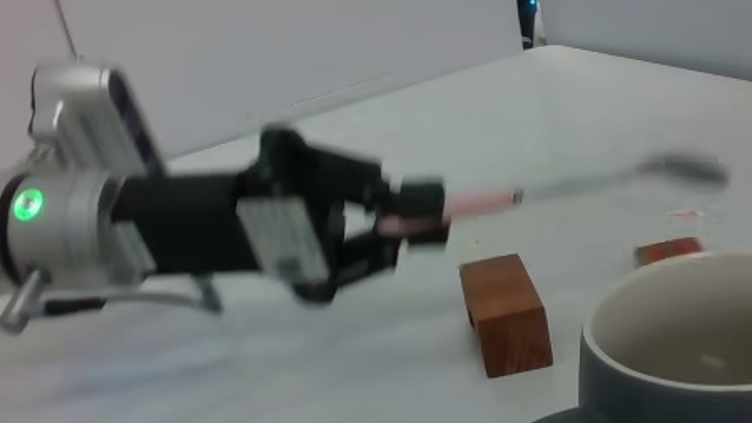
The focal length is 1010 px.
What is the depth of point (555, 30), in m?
0.981
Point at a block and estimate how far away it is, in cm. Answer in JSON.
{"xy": [507, 313], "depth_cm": 42.3}
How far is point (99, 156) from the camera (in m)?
0.485
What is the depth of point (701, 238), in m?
0.528
